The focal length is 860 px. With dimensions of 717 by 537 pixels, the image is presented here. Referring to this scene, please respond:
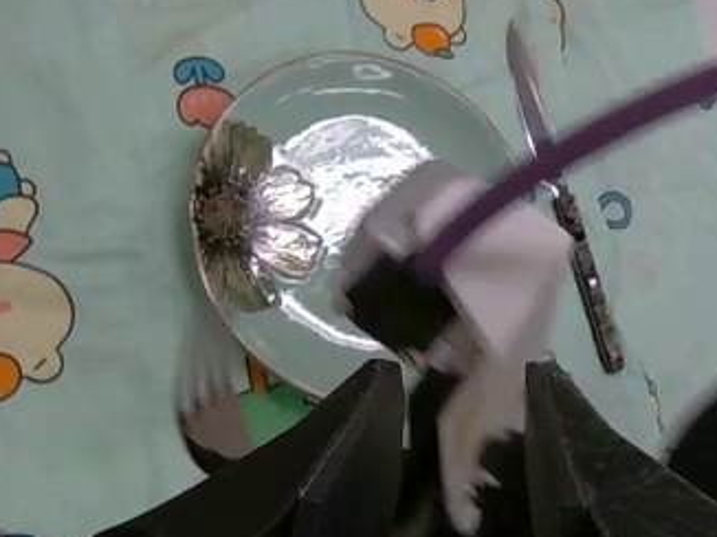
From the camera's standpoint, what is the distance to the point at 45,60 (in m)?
0.458

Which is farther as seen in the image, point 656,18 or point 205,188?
point 656,18

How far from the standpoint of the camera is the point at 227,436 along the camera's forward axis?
0.445 meters

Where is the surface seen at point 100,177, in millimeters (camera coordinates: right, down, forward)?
(-126, -45, 453)

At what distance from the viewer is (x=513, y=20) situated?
55.8 cm

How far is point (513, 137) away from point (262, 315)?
7.75 inches

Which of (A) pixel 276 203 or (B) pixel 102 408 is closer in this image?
(B) pixel 102 408

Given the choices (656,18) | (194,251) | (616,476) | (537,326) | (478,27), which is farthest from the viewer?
(656,18)

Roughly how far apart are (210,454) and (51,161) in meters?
0.163

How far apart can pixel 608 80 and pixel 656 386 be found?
210 millimetres

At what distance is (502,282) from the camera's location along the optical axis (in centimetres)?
18.6

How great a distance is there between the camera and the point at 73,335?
43.3cm

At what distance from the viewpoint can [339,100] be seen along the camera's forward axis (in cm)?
49.9

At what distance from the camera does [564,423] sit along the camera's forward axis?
106 millimetres

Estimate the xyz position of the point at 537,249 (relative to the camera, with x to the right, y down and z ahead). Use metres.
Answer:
(0.041, -0.004, 0.194)

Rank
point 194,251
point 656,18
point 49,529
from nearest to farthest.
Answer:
1. point 49,529
2. point 194,251
3. point 656,18

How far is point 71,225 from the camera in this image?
17.48 inches

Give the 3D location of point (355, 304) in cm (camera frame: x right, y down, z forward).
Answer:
(0.0, 0.8, 19.8)

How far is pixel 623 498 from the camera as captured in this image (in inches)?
3.19

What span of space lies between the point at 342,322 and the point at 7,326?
0.160 meters

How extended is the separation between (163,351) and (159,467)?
0.186 ft

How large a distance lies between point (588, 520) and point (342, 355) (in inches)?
15.61
